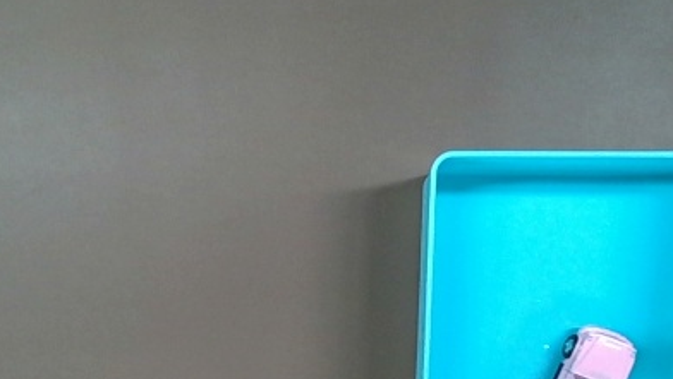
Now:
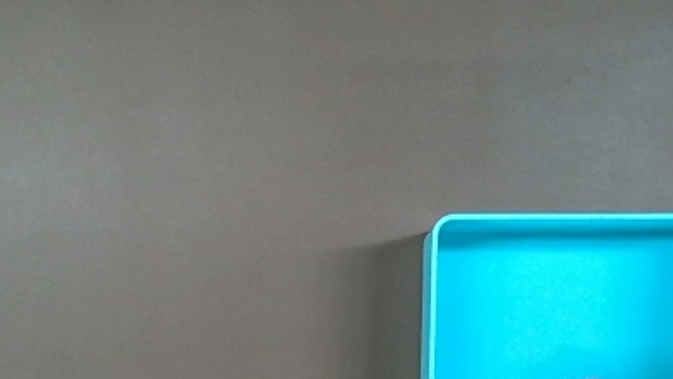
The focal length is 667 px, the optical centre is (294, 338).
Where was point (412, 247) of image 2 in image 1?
[413, 190]
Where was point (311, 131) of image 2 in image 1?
[310, 69]
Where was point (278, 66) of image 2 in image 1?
[277, 0]
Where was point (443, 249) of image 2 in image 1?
[443, 189]
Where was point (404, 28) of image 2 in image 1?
out of view
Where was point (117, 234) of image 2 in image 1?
[112, 175]
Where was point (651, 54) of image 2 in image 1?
out of view
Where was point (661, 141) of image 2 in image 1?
[669, 81]
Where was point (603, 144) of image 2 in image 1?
[609, 84]
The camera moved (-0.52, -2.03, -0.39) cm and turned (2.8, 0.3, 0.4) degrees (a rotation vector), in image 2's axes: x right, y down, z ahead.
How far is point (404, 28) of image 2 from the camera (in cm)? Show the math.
In image 1: out of view, so can't triangulate
Estimated depth ~ 53.3 cm
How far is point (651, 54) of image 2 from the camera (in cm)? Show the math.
In image 1: out of view, so can't triangulate
Estimated depth ~ 52.9 cm
